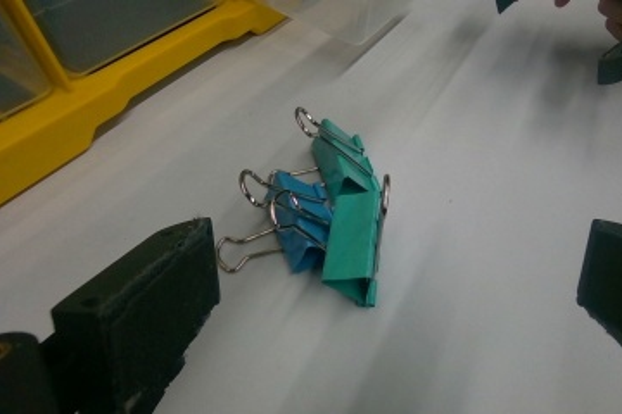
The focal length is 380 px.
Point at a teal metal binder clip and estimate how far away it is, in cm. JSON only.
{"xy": [337, 149], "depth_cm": 18.0}
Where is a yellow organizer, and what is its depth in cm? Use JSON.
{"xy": [47, 133], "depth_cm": 16.8}
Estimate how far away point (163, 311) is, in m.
0.067
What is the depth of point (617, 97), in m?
0.285
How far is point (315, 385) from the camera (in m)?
0.138
